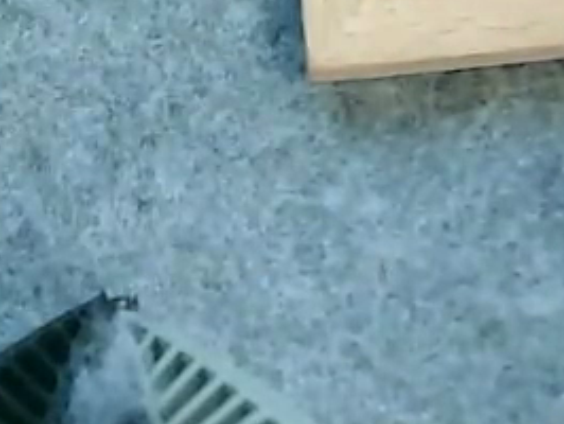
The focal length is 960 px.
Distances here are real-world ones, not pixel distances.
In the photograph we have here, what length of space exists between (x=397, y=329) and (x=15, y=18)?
72 millimetres

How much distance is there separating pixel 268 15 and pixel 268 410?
61 millimetres

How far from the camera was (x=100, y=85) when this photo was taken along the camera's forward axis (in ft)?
0.46

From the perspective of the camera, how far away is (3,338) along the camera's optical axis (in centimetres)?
13.7

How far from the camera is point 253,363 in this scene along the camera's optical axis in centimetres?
13.5

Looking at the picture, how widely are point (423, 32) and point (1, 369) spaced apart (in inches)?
2.71

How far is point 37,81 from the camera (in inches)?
5.49

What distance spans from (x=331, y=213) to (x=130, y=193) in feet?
0.10

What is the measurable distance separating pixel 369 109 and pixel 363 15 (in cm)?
1.4

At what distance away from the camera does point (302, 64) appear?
0.452ft

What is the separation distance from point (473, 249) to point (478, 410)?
21 millimetres

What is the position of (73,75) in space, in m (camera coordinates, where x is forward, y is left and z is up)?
(0.139, 0.031, 0.020)

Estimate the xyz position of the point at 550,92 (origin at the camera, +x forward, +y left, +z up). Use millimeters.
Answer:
(136, -36, 16)

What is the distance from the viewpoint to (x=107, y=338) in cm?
12.1

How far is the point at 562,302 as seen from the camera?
134mm

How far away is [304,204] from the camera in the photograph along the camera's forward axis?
0.14m

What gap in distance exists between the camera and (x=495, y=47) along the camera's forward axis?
0.13m

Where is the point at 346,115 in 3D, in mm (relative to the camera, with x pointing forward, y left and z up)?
(137, -9, 14)
